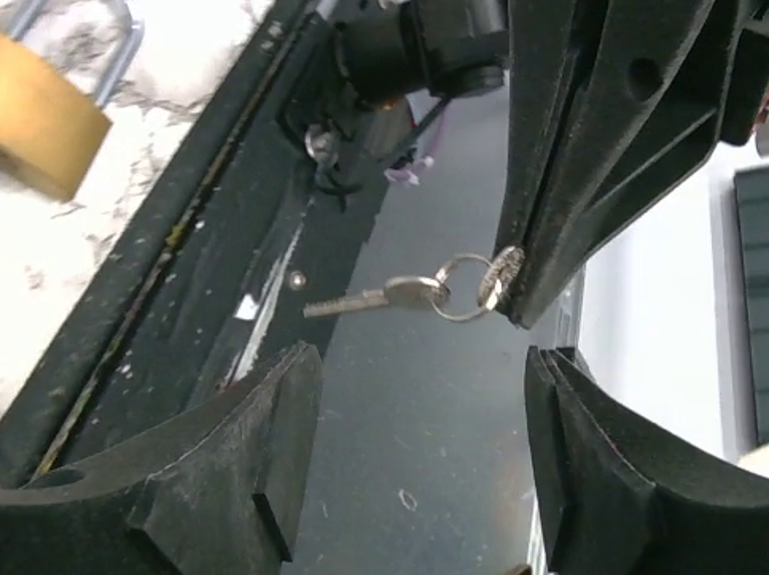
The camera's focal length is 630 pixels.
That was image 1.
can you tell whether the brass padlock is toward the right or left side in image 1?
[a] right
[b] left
b
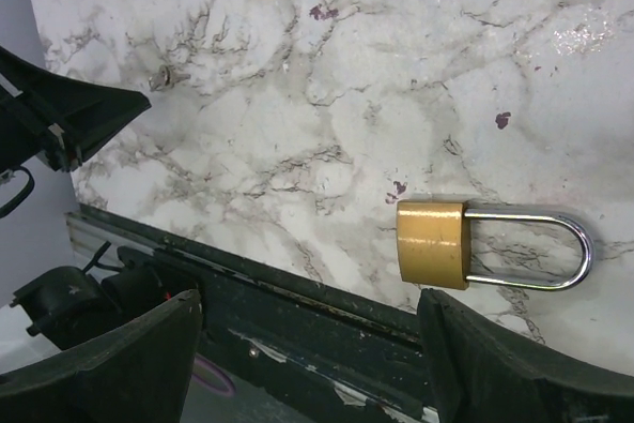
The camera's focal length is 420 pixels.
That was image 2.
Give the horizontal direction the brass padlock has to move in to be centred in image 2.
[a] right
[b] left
b
